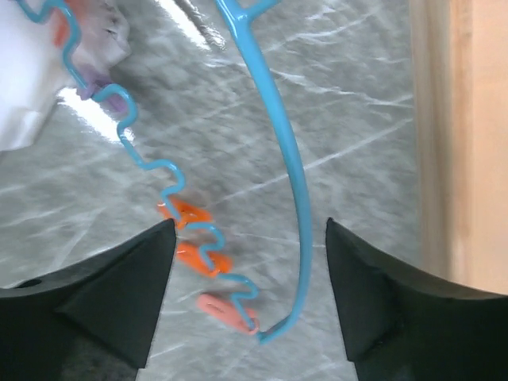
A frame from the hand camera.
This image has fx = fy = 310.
how far is the orange clip at [187, 253] off the gripper centerline, left or right?
left by 6.4 centimeters

how far sideways is the purple clip at [98, 81] from the tool tip
left by 12.5 centimeters

In the direction the gripper is pointing, how far off is the orange clip at [187, 253]?
around 6.0 centimeters

Looking at the gripper, is the pink clip at [214, 305] off to its left or its right?
left

